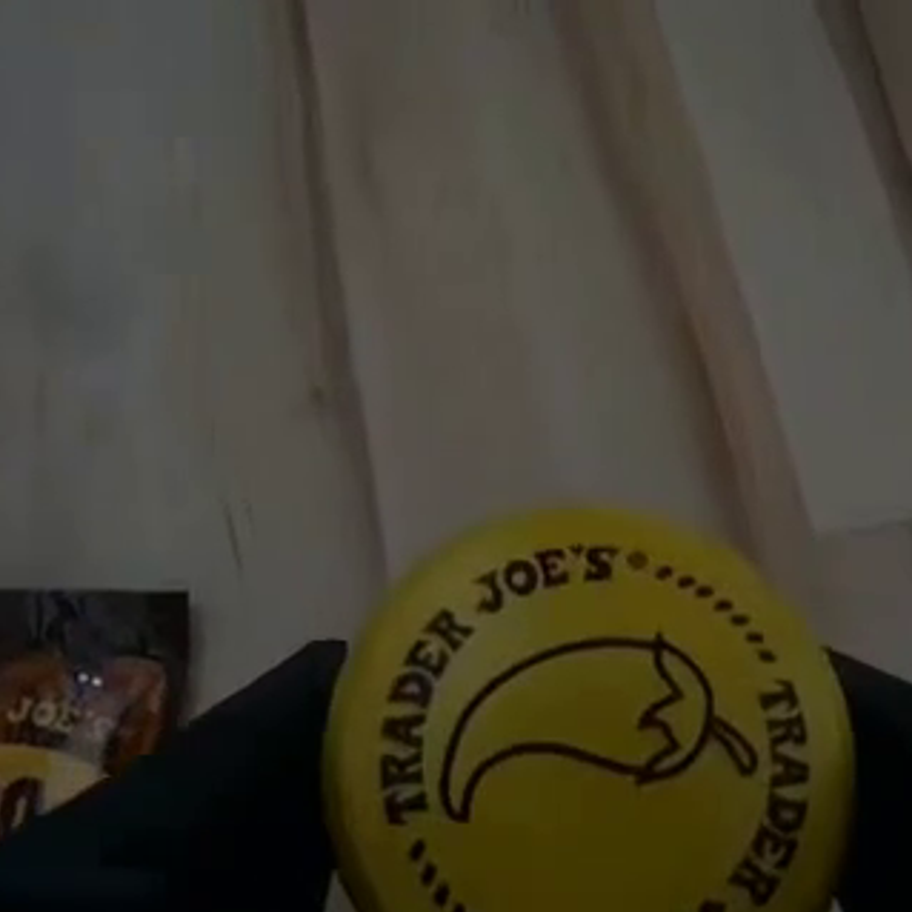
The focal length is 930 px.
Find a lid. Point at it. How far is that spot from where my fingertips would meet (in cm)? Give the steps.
Where the fingertips would meet: pixel (582, 677), depth: about 10.9 cm
Lid: pixel (590, 747), depth: about 8.1 cm
Ahead = object depth - fingertip depth = 8.1 - 10.9 = -2.8 cm
Right of the fingertips: about -0.2 cm
Down from the fingertips: about 0.2 cm
Straight-line distance = sqrt(ahead^2 + right^2 + down^2) = sqrt((-2.8)^2 + (-0.2)^2 + 0.2^2) = 2.8 cm
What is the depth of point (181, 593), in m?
0.19
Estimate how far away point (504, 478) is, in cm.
20.5
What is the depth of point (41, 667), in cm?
18.2
